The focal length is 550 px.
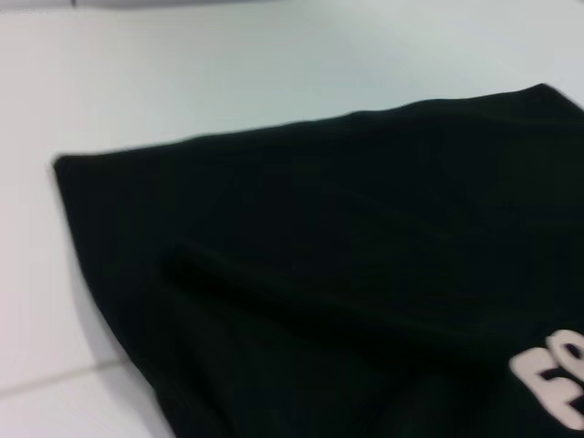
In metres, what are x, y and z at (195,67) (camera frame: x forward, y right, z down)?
(0.580, -0.094, -0.161)

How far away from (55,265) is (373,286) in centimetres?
19.6

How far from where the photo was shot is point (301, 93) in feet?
1.820

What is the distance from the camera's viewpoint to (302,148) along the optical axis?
0.461 m

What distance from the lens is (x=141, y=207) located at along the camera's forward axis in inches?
15.09

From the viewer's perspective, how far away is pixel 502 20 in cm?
79.0

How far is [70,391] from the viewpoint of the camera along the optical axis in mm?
274

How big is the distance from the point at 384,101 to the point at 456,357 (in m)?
0.317

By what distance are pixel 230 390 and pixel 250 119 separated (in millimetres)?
288

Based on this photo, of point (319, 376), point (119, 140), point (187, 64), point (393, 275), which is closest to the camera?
point (319, 376)

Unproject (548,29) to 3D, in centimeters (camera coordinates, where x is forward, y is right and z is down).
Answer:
(78.2, 36.6, -26.8)

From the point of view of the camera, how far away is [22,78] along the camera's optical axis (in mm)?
527

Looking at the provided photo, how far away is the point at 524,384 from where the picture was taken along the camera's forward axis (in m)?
0.302

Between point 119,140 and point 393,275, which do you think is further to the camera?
point 119,140

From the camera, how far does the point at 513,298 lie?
0.354 meters

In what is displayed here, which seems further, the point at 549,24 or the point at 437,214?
the point at 549,24

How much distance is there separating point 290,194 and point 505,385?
0.632ft

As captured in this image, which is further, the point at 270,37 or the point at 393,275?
the point at 270,37

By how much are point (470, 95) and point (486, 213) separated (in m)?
0.211

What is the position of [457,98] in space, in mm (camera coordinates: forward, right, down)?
(577, 177, -128)

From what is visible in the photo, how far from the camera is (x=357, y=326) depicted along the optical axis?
0.309 m

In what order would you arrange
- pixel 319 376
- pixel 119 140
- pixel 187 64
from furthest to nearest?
1. pixel 187 64
2. pixel 119 140
3. pixel 319 376

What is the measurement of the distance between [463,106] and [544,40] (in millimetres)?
285
